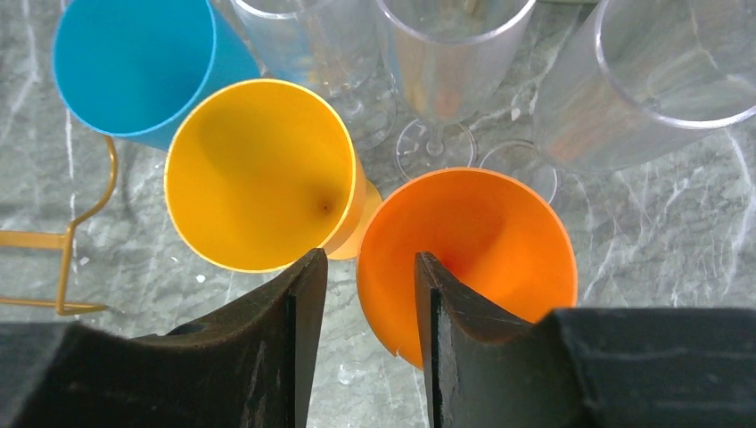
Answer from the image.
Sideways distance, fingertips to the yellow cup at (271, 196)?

Left by 6.3 cm.

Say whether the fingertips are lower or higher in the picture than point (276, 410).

Higher.

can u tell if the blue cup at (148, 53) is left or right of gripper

Left.

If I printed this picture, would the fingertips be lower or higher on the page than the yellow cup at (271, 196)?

Lower.

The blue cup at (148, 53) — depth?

21.7 cm.

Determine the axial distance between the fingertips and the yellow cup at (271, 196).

7.4 cm.

